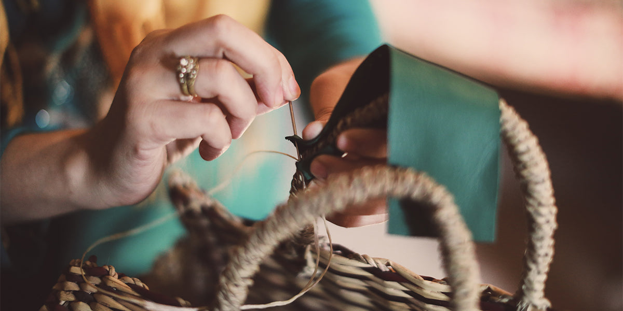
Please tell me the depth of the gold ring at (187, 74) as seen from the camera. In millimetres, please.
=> 188 millimetres
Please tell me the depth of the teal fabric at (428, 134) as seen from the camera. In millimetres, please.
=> 158 millimetres
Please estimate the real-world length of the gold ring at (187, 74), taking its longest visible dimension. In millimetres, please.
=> 19 millimetres
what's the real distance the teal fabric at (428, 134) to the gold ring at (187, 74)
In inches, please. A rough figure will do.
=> 4 inches
